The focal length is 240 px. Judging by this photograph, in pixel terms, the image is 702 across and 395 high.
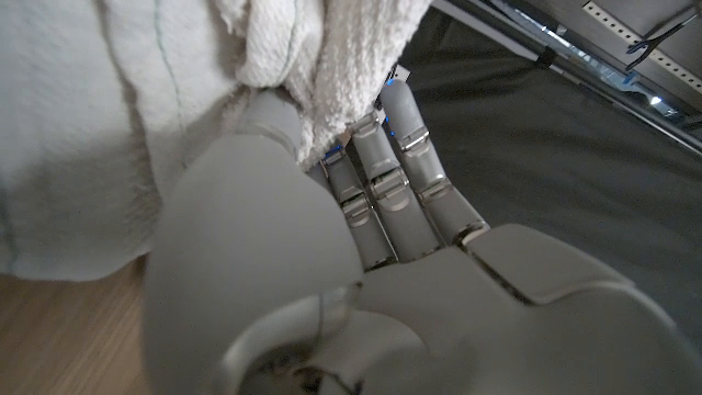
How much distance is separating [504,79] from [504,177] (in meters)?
0.20

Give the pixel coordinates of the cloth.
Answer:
(110, 121)

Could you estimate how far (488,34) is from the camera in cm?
54.2

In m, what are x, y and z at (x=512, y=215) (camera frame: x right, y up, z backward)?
(0.357, -0.023, -0.522)

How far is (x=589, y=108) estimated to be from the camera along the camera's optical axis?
50.7 centimetres

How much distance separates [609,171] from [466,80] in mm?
333

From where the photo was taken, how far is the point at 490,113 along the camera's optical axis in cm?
55.7

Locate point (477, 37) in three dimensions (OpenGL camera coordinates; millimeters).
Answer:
(301, 348, -556)

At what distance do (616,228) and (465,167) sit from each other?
0.981 feet

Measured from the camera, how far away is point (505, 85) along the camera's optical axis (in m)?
0.55

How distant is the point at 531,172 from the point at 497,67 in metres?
0.23

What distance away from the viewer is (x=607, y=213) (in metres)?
0.49

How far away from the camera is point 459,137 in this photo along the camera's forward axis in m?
0.57

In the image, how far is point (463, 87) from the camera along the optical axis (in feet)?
1.88

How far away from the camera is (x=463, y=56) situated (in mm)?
574
